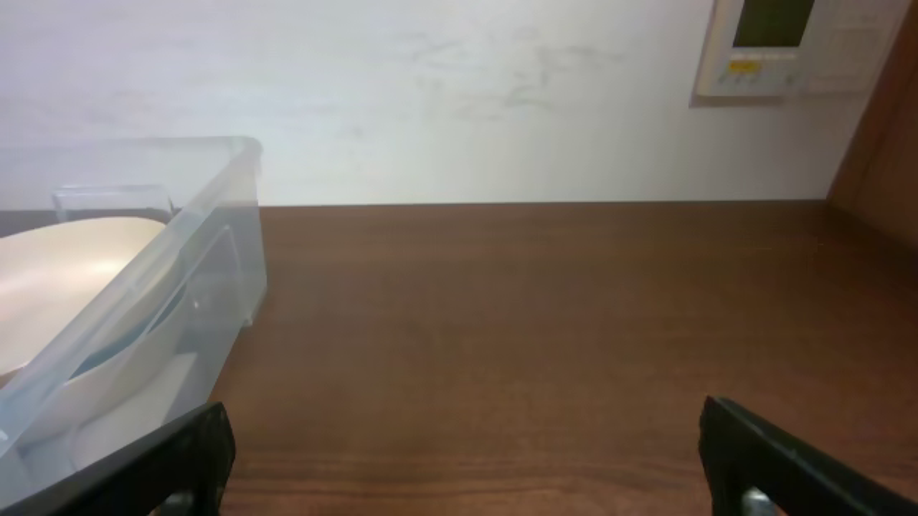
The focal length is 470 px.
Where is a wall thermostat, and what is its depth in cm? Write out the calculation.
Pixel: (789, 48)
Edges: (706, 48), (887, 48)
Span in the image = 887 - 706 = 181 px
Real span ≈ 21.9 cm
Distance from the camera = focal length × real span / span in the image = 470 × 21.9 / 181 = 56.9 cm
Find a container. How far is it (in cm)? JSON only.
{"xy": [122, 371], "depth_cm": 22.1}
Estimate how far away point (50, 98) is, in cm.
54.1
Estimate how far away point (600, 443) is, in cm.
29.3
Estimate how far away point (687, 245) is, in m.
0.53
